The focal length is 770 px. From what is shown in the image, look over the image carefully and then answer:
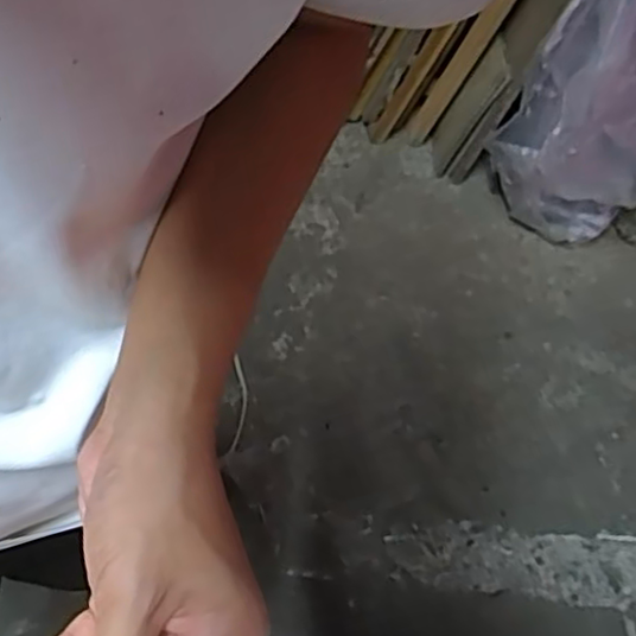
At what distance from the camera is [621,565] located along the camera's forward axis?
141.5 centimetres

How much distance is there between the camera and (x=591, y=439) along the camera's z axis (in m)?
1.529

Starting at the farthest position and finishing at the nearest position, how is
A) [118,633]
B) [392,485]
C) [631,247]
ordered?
[631,247]
[392,485]
[118,633]

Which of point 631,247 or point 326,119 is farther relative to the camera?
point 631,247

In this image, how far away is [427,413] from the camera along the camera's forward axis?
4.928ft

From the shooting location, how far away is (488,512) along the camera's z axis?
1.411m

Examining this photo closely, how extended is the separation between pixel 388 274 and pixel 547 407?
39.4 centimetres

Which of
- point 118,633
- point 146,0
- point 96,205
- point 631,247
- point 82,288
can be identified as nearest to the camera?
point 146,0

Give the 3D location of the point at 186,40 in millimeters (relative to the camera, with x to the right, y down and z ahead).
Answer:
(-43, -91, 248)

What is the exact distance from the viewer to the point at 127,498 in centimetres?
27.0

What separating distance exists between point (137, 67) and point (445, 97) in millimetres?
1560

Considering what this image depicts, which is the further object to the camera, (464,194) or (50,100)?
(464,194)

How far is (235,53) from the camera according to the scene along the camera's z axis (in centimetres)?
27.6

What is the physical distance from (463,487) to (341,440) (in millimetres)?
221

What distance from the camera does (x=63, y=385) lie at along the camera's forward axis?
1.209 ft

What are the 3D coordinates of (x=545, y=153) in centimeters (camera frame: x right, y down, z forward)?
(39.4, -29.8, 147.6)

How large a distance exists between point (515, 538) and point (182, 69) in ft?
4.218

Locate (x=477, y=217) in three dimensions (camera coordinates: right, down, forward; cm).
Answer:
(33.2, -22.0, 175.9)

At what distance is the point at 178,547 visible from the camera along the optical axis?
0.264m

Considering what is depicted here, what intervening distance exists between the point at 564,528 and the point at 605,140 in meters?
0.699

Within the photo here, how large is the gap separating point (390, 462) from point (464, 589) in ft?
0.778

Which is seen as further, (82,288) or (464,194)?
(464,194)

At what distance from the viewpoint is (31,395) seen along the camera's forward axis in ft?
1.193
